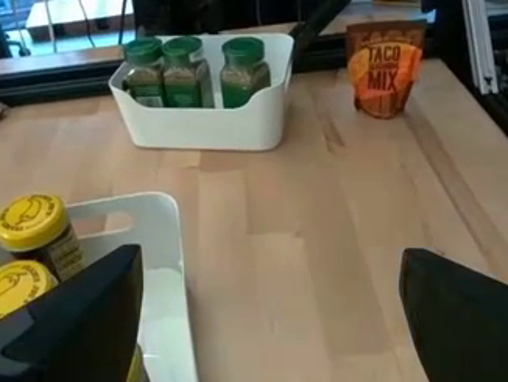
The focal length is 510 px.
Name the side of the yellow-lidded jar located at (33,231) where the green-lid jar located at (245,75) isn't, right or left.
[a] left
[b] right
[a]
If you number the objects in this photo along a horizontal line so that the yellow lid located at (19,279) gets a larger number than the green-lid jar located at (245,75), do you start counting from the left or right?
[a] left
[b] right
[b]
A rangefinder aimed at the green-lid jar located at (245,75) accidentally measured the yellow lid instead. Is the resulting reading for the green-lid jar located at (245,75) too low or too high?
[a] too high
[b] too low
[b]
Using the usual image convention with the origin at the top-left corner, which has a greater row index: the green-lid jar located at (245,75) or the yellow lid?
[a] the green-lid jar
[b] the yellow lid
[b]
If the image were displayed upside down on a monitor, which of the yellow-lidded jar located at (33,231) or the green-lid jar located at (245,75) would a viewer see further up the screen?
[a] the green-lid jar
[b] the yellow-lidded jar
[b]
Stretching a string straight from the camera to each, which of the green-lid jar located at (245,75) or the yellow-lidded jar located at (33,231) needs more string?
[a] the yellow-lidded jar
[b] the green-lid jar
[b]
